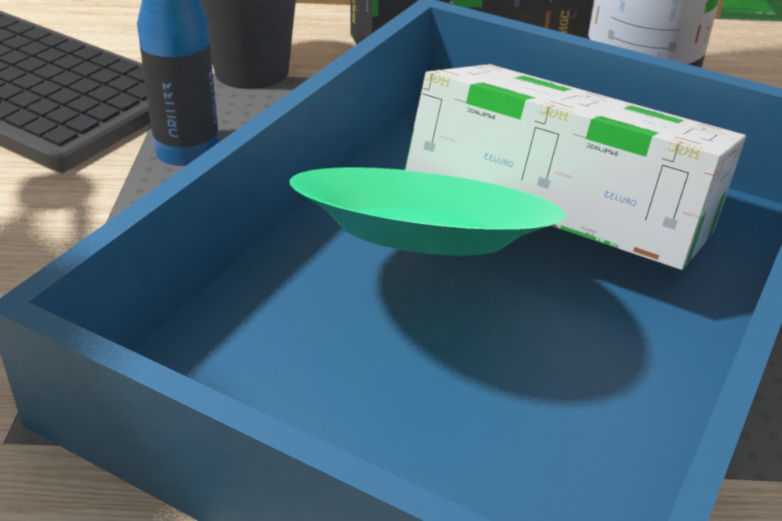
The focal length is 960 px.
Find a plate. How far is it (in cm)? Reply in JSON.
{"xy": [427, 207], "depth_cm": 53.3}
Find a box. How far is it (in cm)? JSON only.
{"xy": [580, 157], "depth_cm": 52.0}
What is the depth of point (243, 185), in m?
0.537
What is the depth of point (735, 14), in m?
2.676
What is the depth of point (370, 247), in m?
0.572
